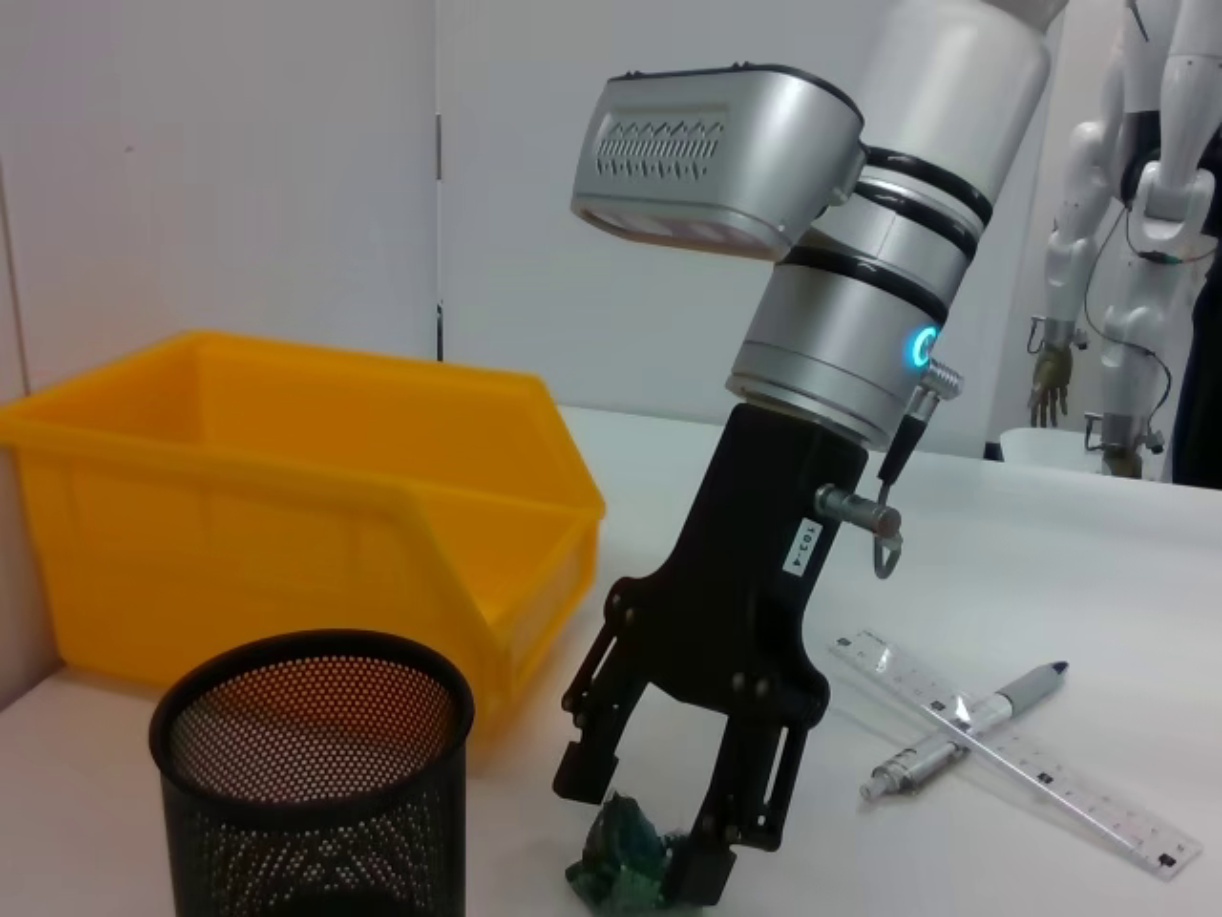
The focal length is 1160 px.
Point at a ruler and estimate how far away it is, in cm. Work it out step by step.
Location: (1159, 849)
Endpoints: (840, 639), (1186, 865)
Size in the image = sqrt((1186 - 840)^2 + (865 - 639)^2) = 413 px
Actual size ≈ 16.8 cm
Distance = focal length * actual size / size in the image = 1160 * 16.8 / 413 = 47.2 cm
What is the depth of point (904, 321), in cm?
34.6
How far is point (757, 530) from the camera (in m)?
0.35
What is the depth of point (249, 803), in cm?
27.7
